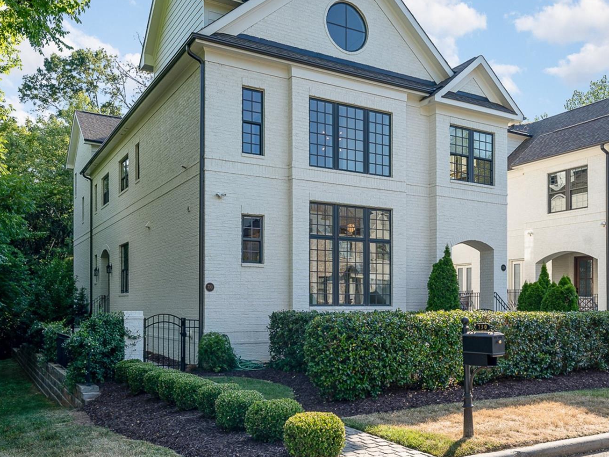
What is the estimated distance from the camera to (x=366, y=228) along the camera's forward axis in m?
15.2

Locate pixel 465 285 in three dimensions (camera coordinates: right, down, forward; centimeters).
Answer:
(679, 240, 2497)

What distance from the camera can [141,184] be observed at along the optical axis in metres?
18.6

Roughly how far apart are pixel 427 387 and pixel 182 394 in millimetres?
3918

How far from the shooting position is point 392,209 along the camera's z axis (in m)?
15.6

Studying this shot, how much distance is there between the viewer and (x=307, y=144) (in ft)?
47.5

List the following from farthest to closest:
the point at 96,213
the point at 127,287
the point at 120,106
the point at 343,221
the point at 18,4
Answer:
the point at 120,106, the point at 96,213, the point at 127,287, the point at 343,221, the point at 18,4

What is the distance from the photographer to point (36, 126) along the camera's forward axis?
119 ft

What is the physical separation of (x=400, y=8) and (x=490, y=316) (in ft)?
30.7

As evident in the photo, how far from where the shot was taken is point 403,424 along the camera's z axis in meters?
7.78

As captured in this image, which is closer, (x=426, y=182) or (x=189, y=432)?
(x=189, y=432)

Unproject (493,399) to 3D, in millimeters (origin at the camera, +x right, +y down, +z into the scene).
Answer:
(2983, 2699, 9360)

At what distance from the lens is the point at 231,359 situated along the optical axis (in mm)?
12414

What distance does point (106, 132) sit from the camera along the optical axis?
27.1m

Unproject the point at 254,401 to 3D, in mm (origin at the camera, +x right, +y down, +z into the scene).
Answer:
(-618, 2131, 7461)

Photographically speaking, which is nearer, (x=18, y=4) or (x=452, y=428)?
(x=452, y=428)

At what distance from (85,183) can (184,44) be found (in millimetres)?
15812

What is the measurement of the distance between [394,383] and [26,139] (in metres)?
26.1

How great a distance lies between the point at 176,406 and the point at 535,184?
63.2 feet

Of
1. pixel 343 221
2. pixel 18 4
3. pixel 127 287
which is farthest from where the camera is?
pixel 127 287

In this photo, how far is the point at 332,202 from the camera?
48.3 ft

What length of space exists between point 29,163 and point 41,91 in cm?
1445
